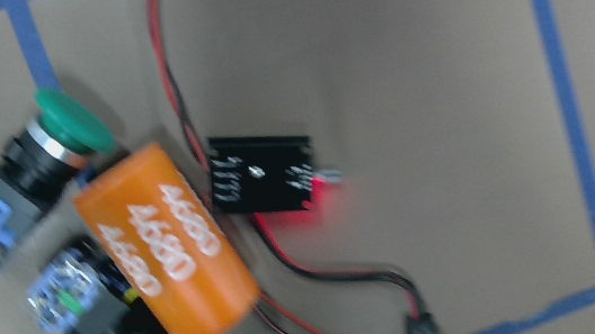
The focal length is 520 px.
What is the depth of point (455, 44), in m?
0.25
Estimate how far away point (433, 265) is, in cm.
26.7
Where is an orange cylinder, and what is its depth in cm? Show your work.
Location: (142, 210)
Edge pixels: (111, 168), (229, 328)
Size in pixels = √((229 - 111)² + (328 - 168)²) = 199 px
True size ≈ 8.5 cm
Depth = focal length × true size / size in pixels = 520 × 8.5 / 199 = 22.2 cm
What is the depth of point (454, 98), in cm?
25.6
